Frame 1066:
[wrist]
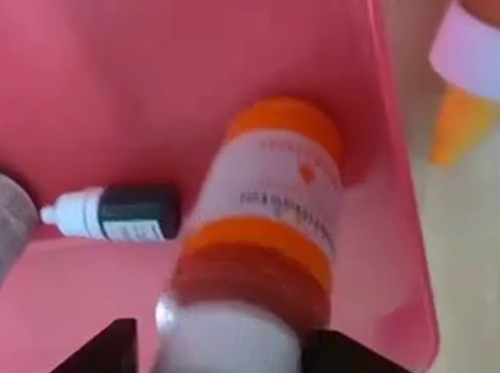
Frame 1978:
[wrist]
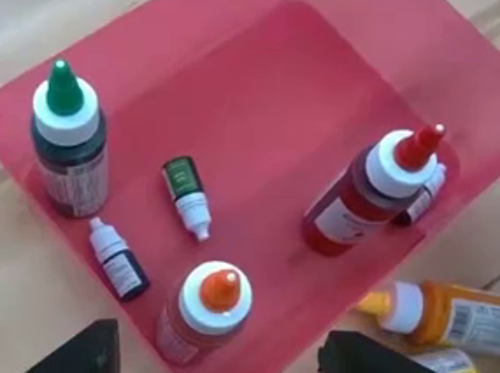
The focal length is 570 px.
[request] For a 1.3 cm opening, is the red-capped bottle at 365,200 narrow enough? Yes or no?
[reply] No.
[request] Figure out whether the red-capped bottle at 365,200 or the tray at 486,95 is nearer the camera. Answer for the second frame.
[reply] The red-capped bottle.
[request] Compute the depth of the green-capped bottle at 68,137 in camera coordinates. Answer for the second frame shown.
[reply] 23.8 cm.
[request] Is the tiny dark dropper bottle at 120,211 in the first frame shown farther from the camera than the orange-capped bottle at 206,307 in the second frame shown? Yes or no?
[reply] No.
